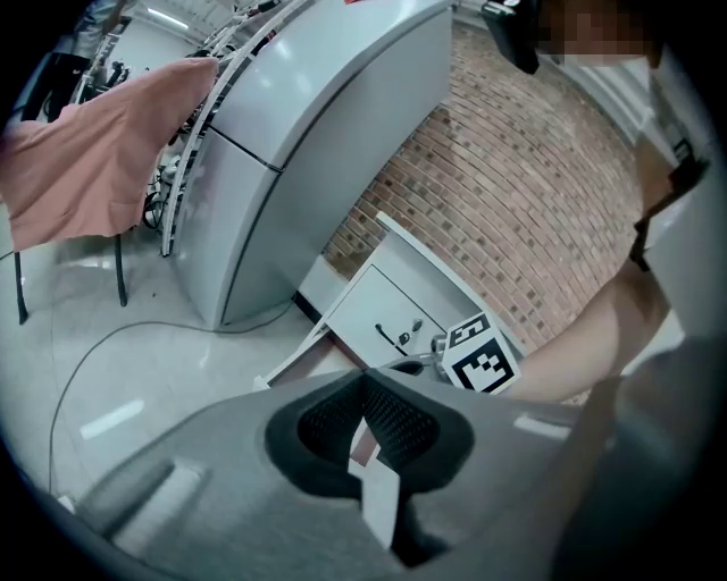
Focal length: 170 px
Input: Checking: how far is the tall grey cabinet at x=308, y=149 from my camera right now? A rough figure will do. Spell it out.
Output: thirty-eight centimetres
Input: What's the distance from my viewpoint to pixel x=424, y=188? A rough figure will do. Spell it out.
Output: seventy-eight centimetres
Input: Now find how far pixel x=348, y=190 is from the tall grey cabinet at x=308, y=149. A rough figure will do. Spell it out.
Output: thirty-three centimetres
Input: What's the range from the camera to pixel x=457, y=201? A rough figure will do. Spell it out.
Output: seventy-four centimetres
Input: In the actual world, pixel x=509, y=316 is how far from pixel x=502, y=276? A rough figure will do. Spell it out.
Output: twenty-two centimetres
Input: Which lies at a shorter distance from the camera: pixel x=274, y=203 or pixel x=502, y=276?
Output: pixel x=274, y=203
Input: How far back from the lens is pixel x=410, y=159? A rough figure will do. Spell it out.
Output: seventy-seven centimetres
